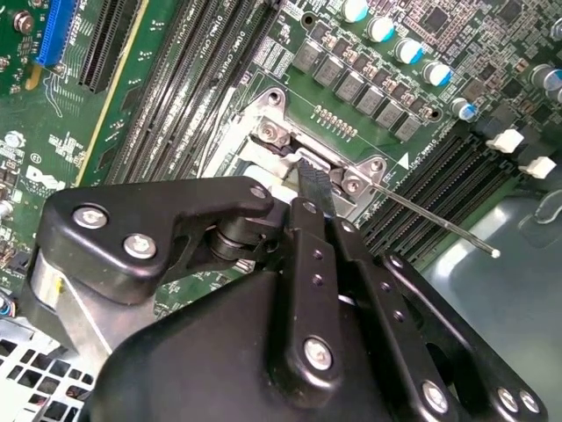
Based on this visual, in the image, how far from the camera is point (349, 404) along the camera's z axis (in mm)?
63

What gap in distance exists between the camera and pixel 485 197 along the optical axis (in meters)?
0.164

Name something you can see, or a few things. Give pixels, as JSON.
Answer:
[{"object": "thin metal lever", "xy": [462, 235]}]

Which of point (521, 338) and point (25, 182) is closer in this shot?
point (521, 338)

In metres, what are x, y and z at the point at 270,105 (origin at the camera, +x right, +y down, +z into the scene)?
(-0.004, -0.044, 0.149)

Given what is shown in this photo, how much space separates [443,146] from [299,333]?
126 mm

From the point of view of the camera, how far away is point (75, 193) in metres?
0.073

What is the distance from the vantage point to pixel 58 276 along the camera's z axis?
0.225ft

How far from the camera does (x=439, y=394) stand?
0.066 metres

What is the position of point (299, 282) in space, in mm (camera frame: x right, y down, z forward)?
(4, 16, 78)

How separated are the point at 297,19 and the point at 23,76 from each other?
10.7 cm

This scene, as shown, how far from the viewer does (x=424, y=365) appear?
2.80 inches

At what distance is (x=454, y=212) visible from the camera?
17.0 centimetres

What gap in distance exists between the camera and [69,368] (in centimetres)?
25.8

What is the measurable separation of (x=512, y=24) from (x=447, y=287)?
0.391 ft

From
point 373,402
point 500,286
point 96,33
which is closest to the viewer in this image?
point 373,402

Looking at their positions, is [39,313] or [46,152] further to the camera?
[46,152]

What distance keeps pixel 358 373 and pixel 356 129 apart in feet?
0.355
